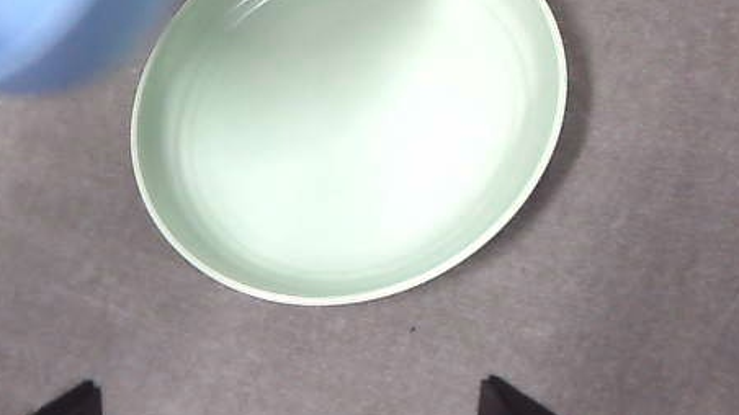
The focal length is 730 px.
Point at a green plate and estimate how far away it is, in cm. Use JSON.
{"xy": [350, 107], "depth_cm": 35.3}
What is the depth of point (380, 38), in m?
0.36
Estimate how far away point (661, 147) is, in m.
0.31
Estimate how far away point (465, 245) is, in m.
0.29
